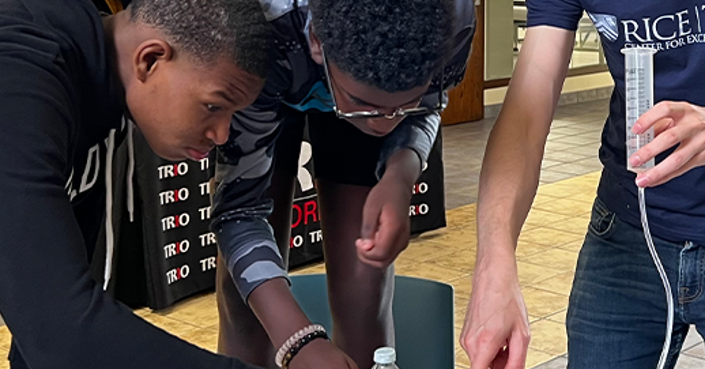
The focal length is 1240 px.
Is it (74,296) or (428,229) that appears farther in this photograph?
(428,229)

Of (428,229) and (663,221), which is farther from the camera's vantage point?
(428,229)

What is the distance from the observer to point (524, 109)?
2.08 metres

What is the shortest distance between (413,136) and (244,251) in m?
0.38

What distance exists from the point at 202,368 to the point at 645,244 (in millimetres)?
973

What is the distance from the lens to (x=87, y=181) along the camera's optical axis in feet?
6.04

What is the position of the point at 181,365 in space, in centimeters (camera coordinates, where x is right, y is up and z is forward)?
(-19, -20, 139)

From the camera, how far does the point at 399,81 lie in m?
1.76

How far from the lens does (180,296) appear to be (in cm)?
579

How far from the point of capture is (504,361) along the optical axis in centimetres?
178

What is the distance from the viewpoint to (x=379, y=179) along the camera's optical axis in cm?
238

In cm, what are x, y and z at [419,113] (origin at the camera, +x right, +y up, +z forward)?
(13, 13, 230)

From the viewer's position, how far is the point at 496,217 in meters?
1.97

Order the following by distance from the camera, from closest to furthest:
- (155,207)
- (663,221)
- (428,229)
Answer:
(663,221) → (155,207) → (428,229)

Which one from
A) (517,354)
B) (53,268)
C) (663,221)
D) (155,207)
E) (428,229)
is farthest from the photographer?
(428,229)

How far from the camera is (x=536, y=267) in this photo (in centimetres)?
629

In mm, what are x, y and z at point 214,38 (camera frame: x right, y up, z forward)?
(-173, 184, 1580)

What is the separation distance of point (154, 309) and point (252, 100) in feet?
13.7

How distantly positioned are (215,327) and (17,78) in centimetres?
398

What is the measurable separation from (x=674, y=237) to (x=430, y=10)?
0.64 meters

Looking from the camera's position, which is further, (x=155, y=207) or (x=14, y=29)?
(x=155, y=207)

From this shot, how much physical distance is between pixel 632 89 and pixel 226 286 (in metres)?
1.06

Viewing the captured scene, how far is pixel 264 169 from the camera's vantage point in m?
2.26
